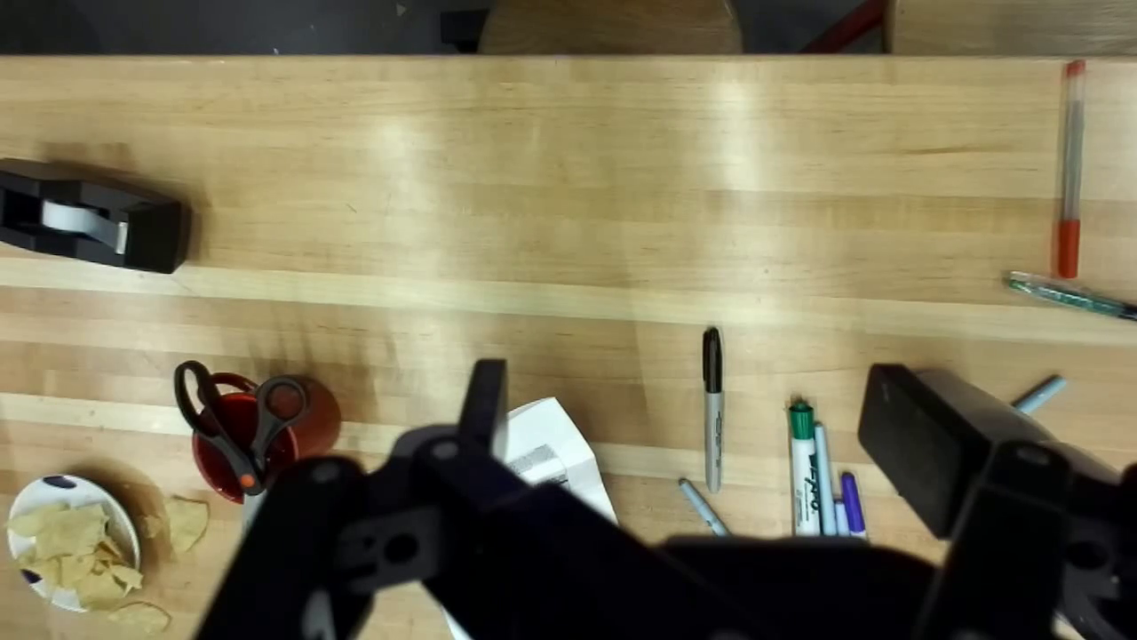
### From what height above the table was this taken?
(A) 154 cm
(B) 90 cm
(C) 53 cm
(C)

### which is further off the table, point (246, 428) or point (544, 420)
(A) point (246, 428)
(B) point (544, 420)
(B)

